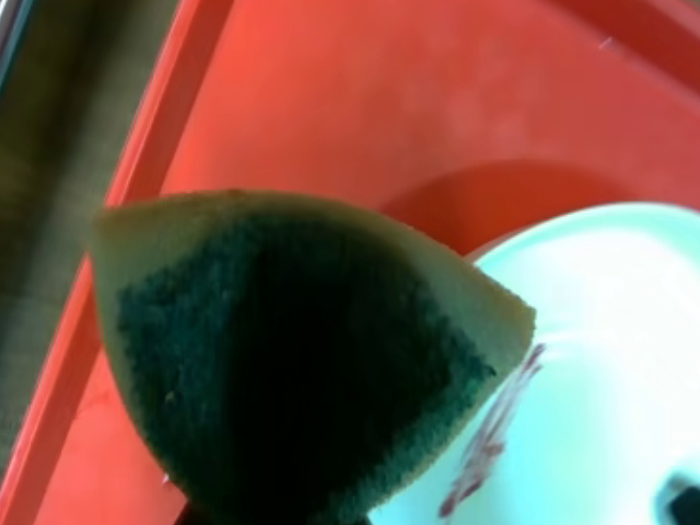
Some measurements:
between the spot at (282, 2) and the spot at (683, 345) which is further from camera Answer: The spot at (683, 345).
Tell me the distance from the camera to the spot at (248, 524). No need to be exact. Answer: 7 centimetres.
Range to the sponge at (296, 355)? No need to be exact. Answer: 7 centimetres.
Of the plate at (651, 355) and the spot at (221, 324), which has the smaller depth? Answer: The spot at (221, 324).
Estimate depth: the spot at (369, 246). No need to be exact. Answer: 8 centimetres.
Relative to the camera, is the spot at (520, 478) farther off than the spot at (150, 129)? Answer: Yes.
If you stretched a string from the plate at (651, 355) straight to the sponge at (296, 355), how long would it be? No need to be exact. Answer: 21 centimetres.
